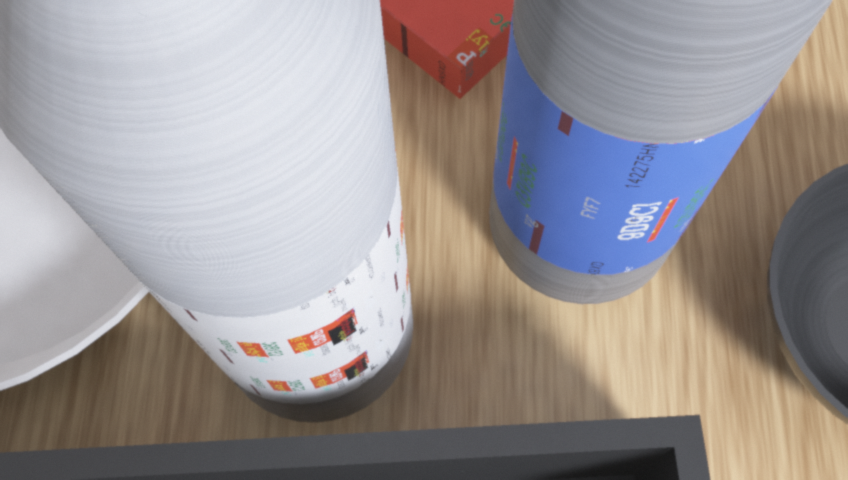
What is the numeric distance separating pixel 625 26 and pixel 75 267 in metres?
0.298

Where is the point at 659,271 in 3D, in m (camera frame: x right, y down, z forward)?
(0.110, 0.015, 0.419)

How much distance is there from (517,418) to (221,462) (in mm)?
137

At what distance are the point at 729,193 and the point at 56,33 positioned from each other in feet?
1.139

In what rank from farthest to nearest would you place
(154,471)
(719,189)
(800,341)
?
(719,189) → (800,341) → (154,471)

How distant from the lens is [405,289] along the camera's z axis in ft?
1.116

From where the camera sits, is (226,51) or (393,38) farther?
(393,38)

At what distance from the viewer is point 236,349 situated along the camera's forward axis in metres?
0.286

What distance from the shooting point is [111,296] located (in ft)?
1.362

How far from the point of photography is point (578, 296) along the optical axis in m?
0.404

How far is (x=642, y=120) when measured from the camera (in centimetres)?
25.9

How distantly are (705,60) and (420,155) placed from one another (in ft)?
0.746

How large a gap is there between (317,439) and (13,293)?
0.615 feet

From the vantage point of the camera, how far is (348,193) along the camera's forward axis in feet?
0.708

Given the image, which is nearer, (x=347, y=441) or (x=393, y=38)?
(x=347, y=441)

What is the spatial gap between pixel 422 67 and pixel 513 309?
0.136 m

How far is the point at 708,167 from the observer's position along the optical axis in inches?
11.68

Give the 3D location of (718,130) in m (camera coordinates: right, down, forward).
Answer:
(0.088, -0.033, 0.269)

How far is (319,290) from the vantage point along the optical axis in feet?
0.820

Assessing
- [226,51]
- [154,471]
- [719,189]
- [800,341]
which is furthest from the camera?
[719,189]

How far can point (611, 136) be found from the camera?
27.2cm

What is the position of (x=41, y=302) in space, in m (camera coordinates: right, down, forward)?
(-0.176, 0.029, 0.415)
